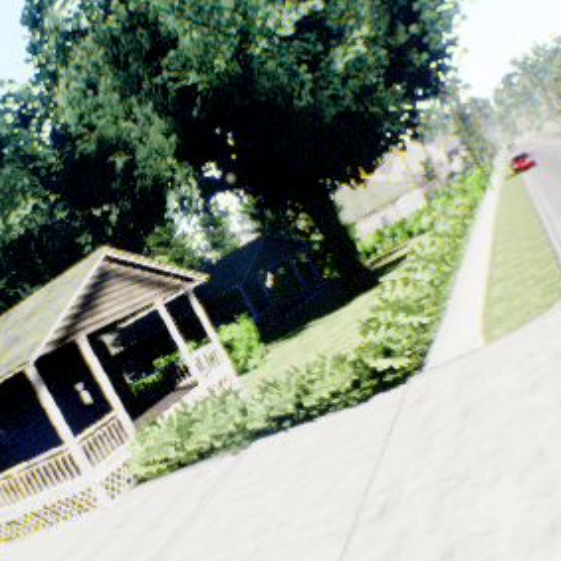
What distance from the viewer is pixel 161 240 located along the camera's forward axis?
2508 inches

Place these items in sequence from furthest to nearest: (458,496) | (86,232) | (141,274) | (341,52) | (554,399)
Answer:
(86,232) > (341,52) > (141,274) > (554,399) > (458,496)

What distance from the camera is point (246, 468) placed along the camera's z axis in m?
13.7

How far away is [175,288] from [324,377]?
426 inches

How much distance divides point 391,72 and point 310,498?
1055 inches

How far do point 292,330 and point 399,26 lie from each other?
15.1 meters

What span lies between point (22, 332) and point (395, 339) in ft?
34.4

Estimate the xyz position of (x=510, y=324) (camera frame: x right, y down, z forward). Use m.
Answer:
(4.77, 1.02, 14.65)

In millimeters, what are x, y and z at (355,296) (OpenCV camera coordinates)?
(3725, 979, 34927)

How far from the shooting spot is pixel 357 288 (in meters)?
35.0

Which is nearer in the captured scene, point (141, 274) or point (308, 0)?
point (141, 274)

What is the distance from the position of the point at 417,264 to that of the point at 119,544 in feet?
51.6

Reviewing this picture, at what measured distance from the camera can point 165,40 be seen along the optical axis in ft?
93.4

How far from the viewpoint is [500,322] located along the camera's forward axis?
1521 centimetres

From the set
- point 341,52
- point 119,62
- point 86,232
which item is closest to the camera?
point 341,52

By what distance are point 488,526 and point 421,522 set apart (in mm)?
989

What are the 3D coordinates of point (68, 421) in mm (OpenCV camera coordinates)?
(-8091, 5355, 22773)

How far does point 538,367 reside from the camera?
37.4 ft

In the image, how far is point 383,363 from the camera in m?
14.3

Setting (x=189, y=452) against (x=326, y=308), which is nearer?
(x=189, y=452)

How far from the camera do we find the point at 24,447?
20.4m

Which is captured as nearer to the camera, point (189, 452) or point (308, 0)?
point (189, 452)

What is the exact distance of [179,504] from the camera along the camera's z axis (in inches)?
528
